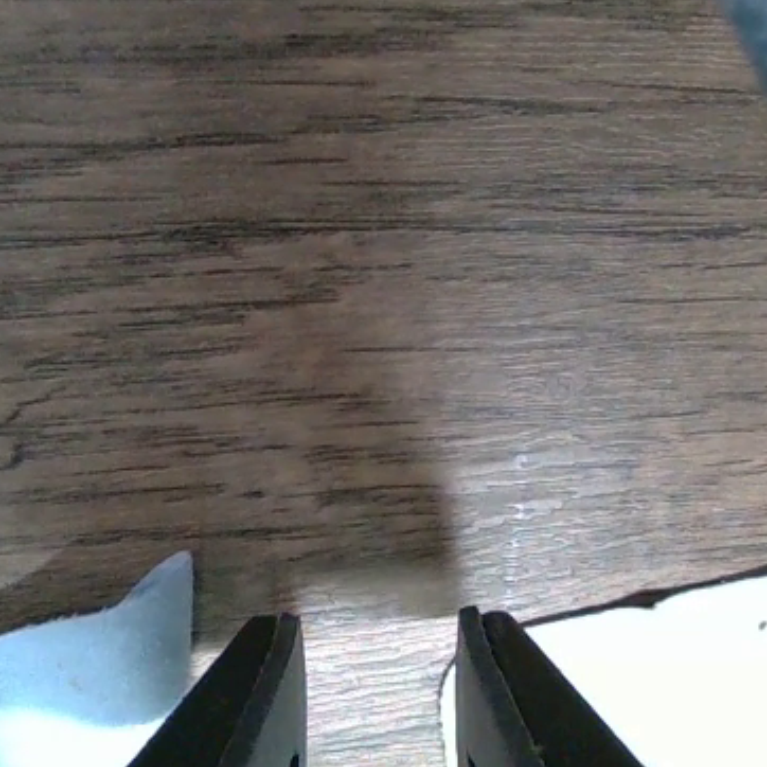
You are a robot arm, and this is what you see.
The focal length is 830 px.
Q: fingertip offset to the light blue cloth @ (13, 734) in gripper frame? Round it. Spell it out.

four centimetres left / one centimetre down / zero centimetres back

